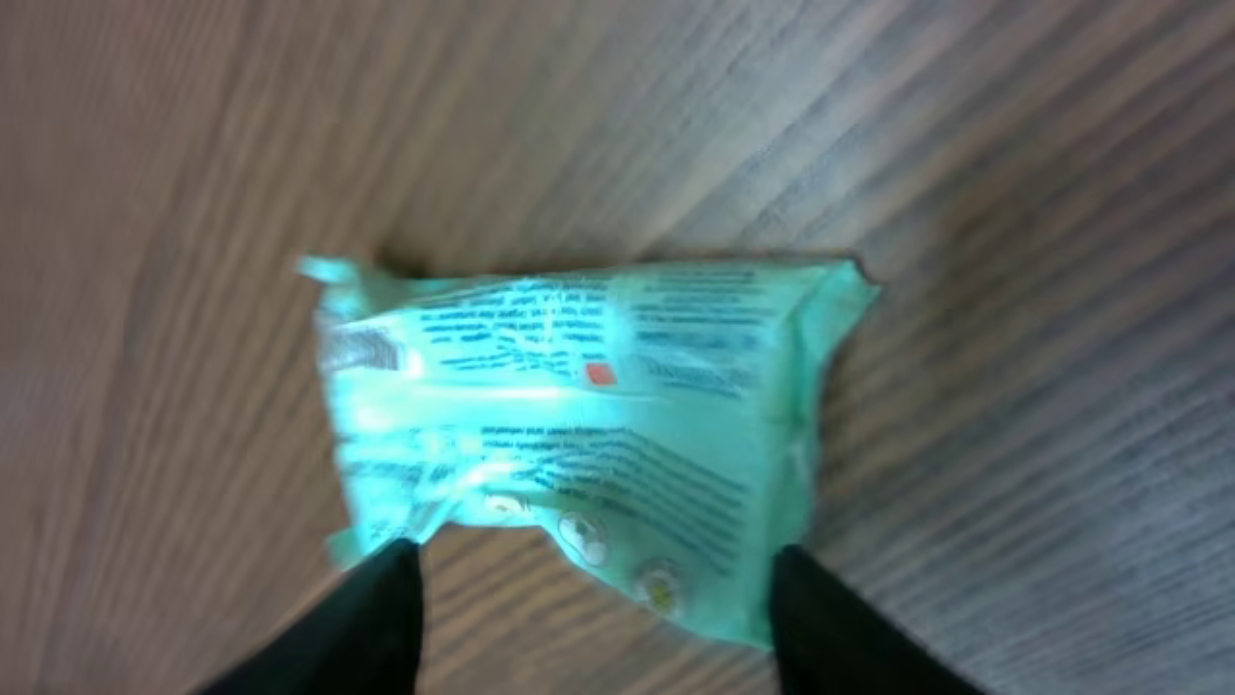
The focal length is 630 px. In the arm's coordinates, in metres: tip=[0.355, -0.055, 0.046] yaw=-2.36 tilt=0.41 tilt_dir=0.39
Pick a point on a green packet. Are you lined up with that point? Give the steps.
Green packet: at (581, 404)
Going straight down, the gripper lands at: (670, 485)
Offset right in the image ≈ -0.018 m
Offset up in the image ≈ 0.014 m
Image right, in the arm's axes = (cos(yaw), sin(yaw)) = (cos(-2.36), sin(-2.36)) = (-0.710, -0.704)
Image up, in the arm's axes = (-sin(yaw), cos(yaw)) = (0.704, -0.710)
Move = offset right * image right + offset up * image up = -0.018 * (-0.710, -0.704) + 0.014 * (0.704, -0.710) = (0.023, 0.003) m
Goal = tip + move = (0.355, -0.055) + (0.023, 0.003) = (0.378, -0.052) m
Length of the move = sqrt(0.023^2 + 0.003^2) = 0.023 m
Lined up (within 0.02 m)? 0.023 >= 0.02, so no
